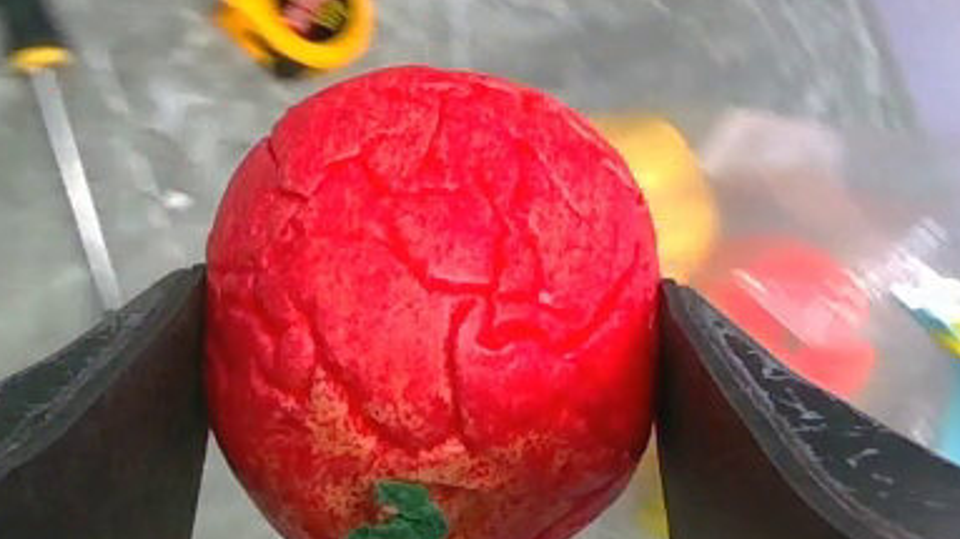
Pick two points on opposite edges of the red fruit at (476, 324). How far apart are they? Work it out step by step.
True size ≈ 5.4 cm
Endpoints: (209, 324), (657, 324)
Size in pixels = 657 - 209 = 448 px
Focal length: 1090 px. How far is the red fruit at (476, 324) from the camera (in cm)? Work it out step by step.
Depth = focal length × true size / size in pixels = 1090 × 5.4 / 448 = 13.1 cm
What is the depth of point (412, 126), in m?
0.133
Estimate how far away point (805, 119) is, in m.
0.691
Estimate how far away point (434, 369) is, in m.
0.118
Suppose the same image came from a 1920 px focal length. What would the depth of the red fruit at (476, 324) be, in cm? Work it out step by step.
Depth = focal length × true size / size in pixels = 1920 × 5.4 / 448 = 23.1 cm
